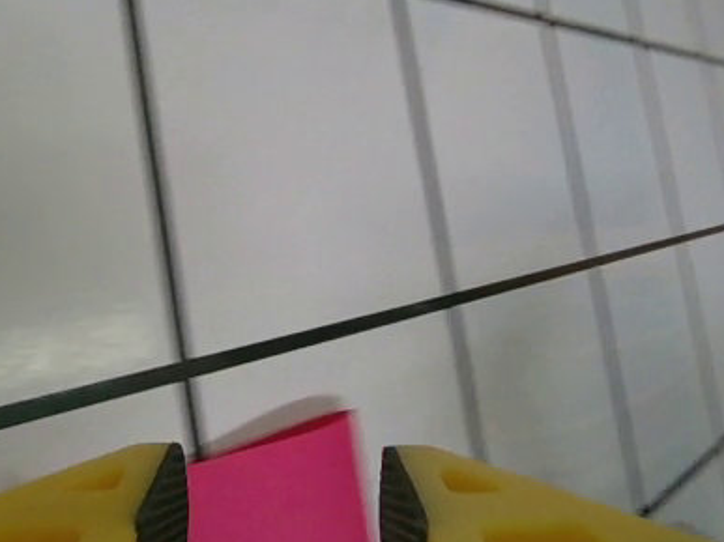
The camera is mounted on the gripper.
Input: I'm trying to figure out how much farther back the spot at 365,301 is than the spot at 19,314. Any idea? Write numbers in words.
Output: seven centimetres
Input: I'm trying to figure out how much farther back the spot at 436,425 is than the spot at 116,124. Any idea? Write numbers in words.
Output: seven centimetres
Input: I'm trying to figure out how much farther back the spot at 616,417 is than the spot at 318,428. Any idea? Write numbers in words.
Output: twelve centimetres
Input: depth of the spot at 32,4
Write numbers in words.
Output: fourteen centimetres
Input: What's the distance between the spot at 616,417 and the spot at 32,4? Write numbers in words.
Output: twenty-six centimetres
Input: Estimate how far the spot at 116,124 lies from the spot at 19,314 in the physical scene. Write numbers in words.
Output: four centimetres
